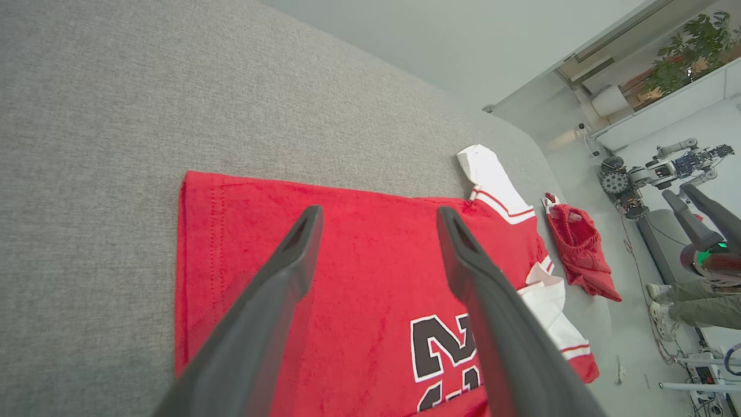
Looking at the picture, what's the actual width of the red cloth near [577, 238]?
approx. 6.3 cm
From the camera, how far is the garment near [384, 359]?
approx. 19.1 cm
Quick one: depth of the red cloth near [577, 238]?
approx. 43.6 cm
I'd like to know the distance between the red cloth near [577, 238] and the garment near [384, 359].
approx. 40.2 cm
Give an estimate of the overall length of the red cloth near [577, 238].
approx. 15.9 cm
